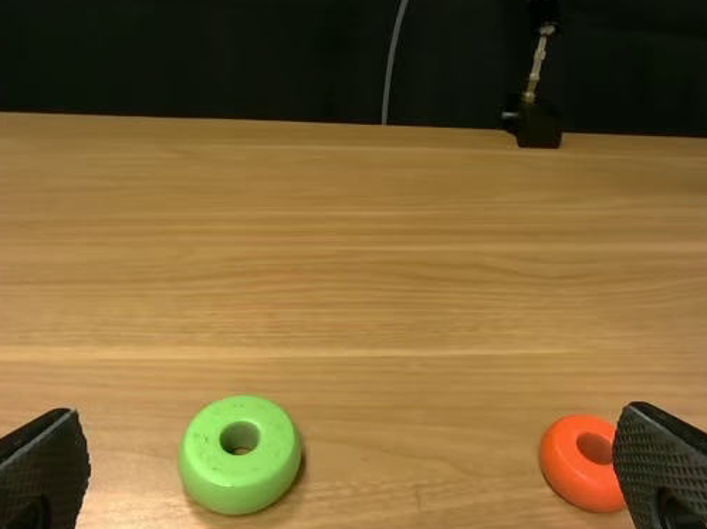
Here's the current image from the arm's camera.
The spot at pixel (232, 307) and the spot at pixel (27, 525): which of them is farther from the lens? It would be the spot at pixel (232, 307).
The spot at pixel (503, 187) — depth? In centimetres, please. That's 50.4cm.
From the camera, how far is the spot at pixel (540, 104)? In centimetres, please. Close to 60.5cm.
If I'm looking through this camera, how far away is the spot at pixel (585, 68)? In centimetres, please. That's 69.7cm.
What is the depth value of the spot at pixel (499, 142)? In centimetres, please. Looks like 59.5cm.
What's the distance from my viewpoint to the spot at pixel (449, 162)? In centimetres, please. The depth is 54.2cm.
